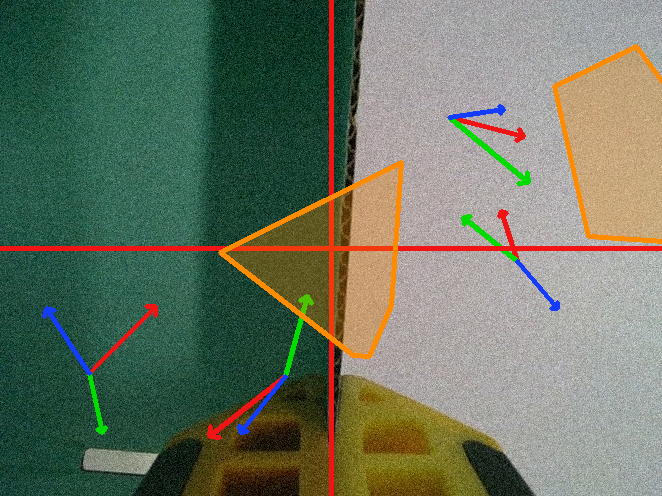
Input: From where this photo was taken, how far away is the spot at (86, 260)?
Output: roughly 0.133 m
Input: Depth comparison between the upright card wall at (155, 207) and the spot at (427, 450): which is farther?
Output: the upright card wall at (155, 207)
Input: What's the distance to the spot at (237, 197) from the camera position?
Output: roughly 0.132 m
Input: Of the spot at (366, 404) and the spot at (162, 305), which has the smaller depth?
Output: the spot at (366, 404)
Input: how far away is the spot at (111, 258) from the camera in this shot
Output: roughly 0.133 m
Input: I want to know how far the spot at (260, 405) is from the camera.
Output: roughly 0.076 m
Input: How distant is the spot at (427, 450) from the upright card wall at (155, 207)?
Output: roughly 0.110 m
